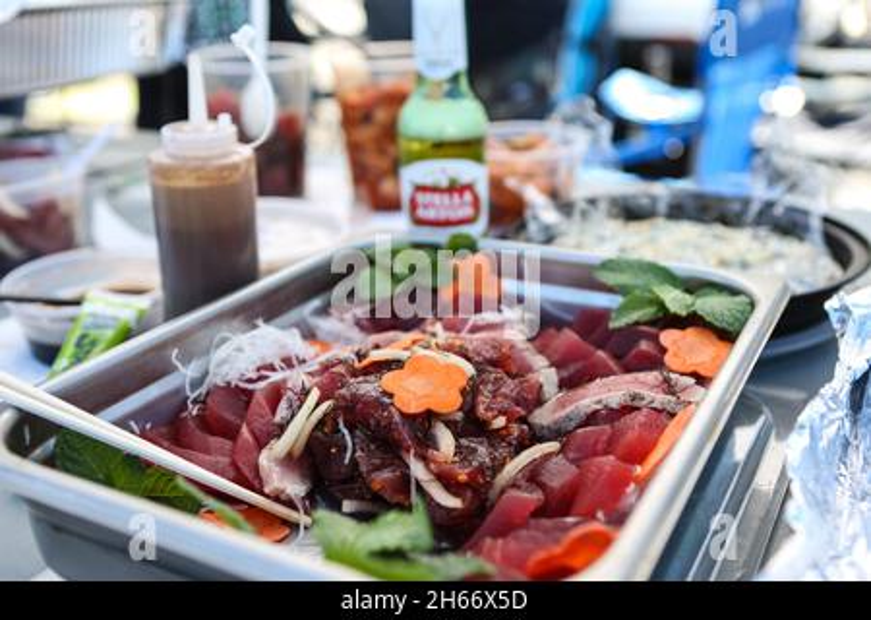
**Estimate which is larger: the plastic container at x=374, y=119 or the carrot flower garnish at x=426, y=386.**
Measured along its longest side, the larger of the plastic container at x=374, y=119 and the carrot flower garnish at x=426, y=386 is the plastic container.

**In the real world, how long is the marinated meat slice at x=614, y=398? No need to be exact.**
In the real world, the longest dimension of the marinated meat slice at x=614, y=398 is about 10 centimeters.

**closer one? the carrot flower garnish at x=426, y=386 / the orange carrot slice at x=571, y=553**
Of the carrot flower garnish at x=426, y=386 and the orange carrot slice at x=571, y=553, the lower depth value goes to the orange carrot slice.

